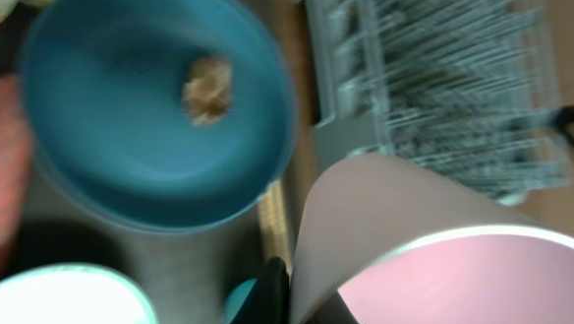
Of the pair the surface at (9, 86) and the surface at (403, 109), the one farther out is the surface at (403, 109).
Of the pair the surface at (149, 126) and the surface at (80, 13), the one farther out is the surface at (149, 126).
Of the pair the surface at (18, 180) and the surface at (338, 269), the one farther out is the surface at (18, 180).
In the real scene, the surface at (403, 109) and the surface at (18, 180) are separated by 435 mm, point to point.
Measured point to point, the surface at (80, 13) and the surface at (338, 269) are 255 mm apart.
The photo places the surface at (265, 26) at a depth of 347 mm.
